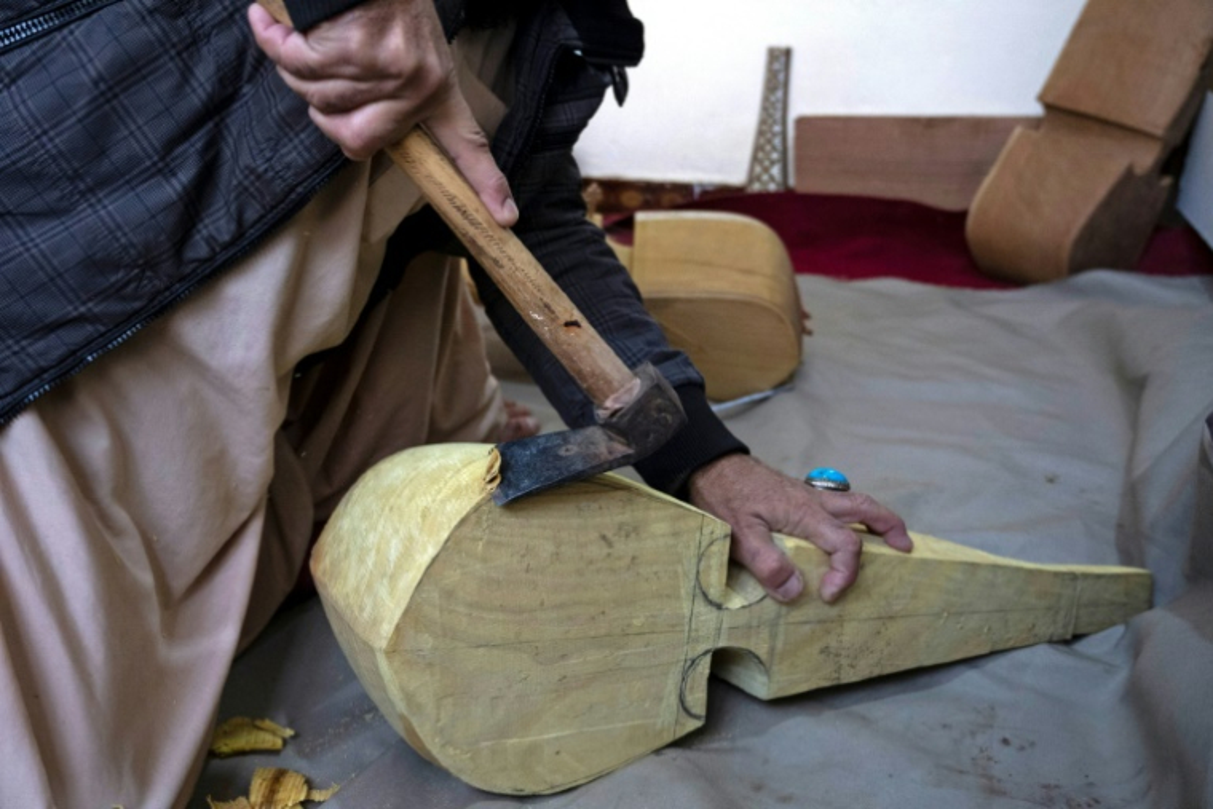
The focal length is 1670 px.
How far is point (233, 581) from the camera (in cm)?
118.4
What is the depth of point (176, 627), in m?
1.15
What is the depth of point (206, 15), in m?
1.09
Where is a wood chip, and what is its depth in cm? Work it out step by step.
Position in the image: (248, 736)
Edges: (211, 741), (294, 733)
Apparent span = sqrt((294 - 211)**2 + (741 - 733)**2) = 83 px
True span ~ 6.0 cm
Depth = focal length * true span / apparent span = 1670 * 6.0 / 83 = 120.7 cm
